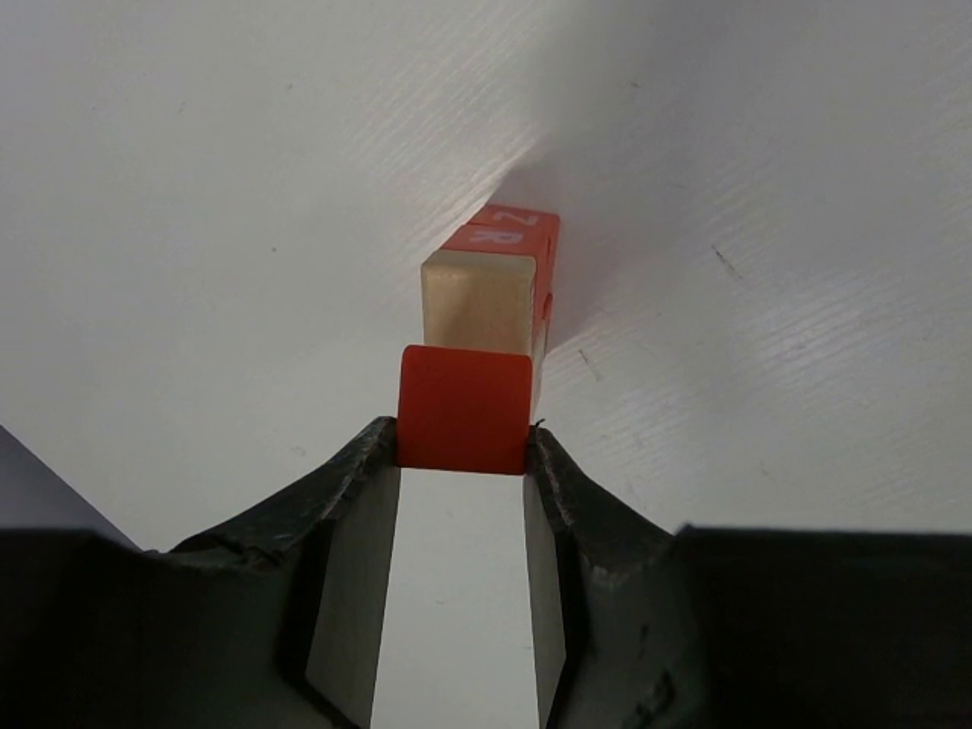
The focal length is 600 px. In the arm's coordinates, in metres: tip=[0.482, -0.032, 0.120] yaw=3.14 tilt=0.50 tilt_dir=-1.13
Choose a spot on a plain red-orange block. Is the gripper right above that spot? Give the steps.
Plain red-orange block: at (463, 398)
Going straight down, the gripper lands at: (461, 436)
Error right in the picture ≈ 0.003 m
Error up in the picture ≈ 0.015 m
Picture right, in the arm's axes = (cos(yaw), sin(yaw)) = (cos(3.14), sin(3.14)) = (-1.000, 0.002)
Picture up, in the arm's axes = (-sin(yaw), cos(yaw)) = (-0.002, -1.000)
Move = error right × picture right + error up × picture up = 0.003 × (-1.000, 0.002) + 0.015 × (-0.002, -1.000) = (-0.003, -0.015) m
New position = tip + move = (0.482, -0.032) + (-0.003, -0.015) = (0.479, -0.047) m
Distance to move = √((-0.003)² + (-0.015)²) = 0.015 m
Lined up (within 0.02 m)? 0.015 < 0.02, so yes
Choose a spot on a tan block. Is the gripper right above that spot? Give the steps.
Tan block: at (477, 295)
Going straight down, the gripper lands at: (461, 436)
Error right in the picture ≈ -0.002 m
Error up in the picture ≈ 0.029 m
Picture right, in the arm's axes = (cos(yaw), sin(yaw)) = (cos(3.14), sin(3.14)) = (-1.000, 0.002)
Picture up, in the arm's axes = (-sin(yaw), cos(yaw)) = (-0.002, -1.000)
Move = error right × picture right + error up × picture up = -0.002 × (-1.000, 0.002) + 0.029 × (-0.002, -1.000) = (0.002, -0.029) m
New position = tip + move = (0.482, -0.032) + (0.002, -0.029) = (0.484, -0.061) m
Distance to move = √(0.002² + (-0.029)²) = 0.029 m
Lined up (within 0.02 m)? 0.029 ≥ 0.02, so no
